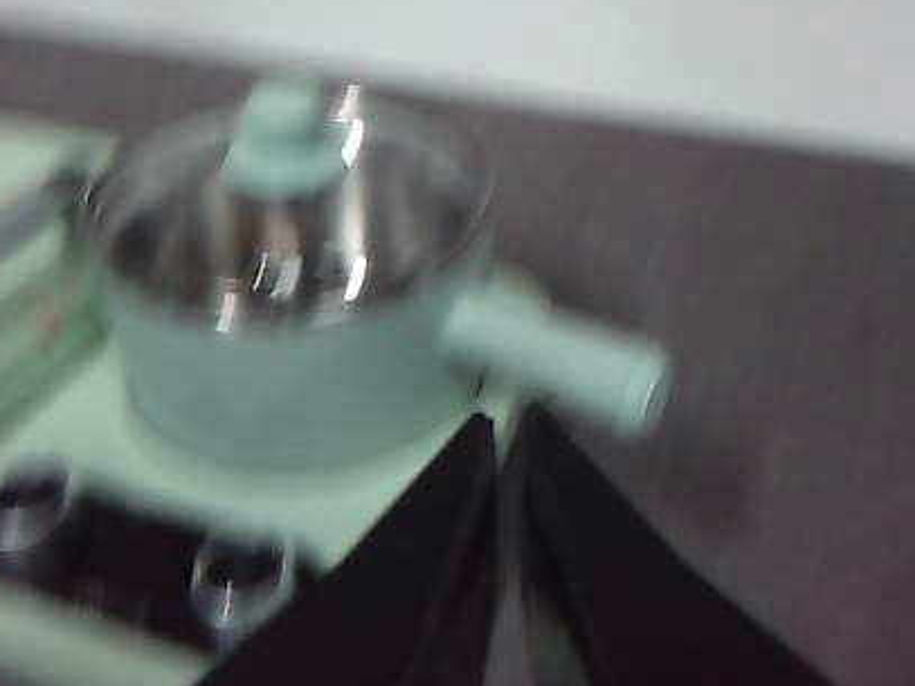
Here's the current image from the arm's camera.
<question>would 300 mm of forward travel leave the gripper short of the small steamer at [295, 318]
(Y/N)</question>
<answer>N</answer>
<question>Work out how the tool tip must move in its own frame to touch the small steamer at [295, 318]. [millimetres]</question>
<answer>Left 71 mm, down 89 mm, forward 202 mm</answer>
